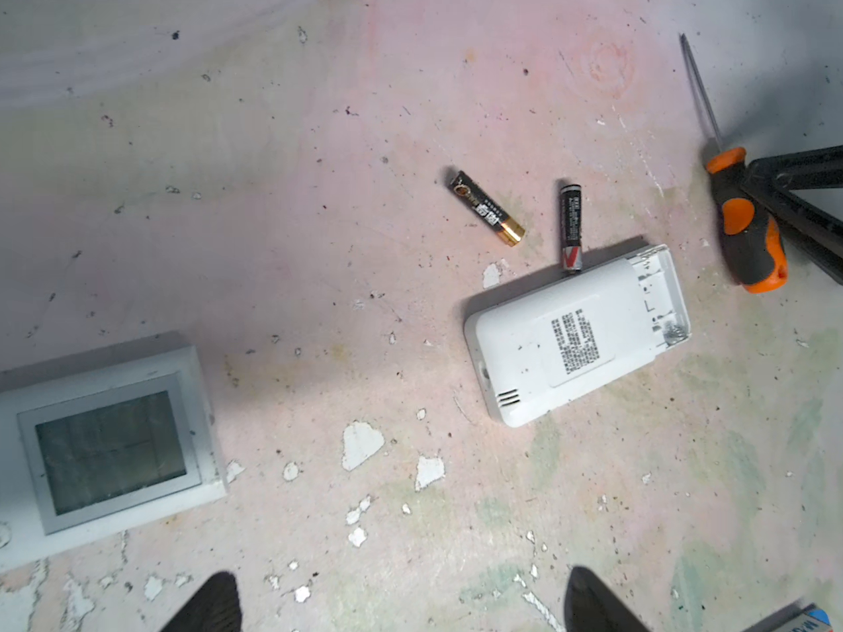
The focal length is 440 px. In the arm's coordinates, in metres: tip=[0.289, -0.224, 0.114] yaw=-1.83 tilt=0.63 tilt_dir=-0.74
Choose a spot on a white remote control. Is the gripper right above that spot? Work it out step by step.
White remote control: pixel (570, 338)
Spot straight below the gripper: (315, 478)
Error right in the picture ≈ 0.119 m
Error up in the picture ≈ 0.057 m
Picture right, in the arm's axes = (cos(yaw), sin(yaw)) = (cos(-1.83), sin(-1.83)) = (-0.256, -0.967)
Picture up, in the arm's axes = (-sin(yaw), cos(yaw)) = (0.967, -0.256)
Move = error right × picture right + error up × picture up = 0.119 × (-0.256, -0.967) + 0.057 × (0.967, -0.256) = (0.025, -0.130) m
New position = tip + move = (0.289, -0.224) + (0.025, -0.130) = (0.314, -0.354) m
Distance to move = √(0.025² + (-0.130)²) = 0.132 m
Lined up (within 0.02 m)? 0.132 ≥ 0.02, so no
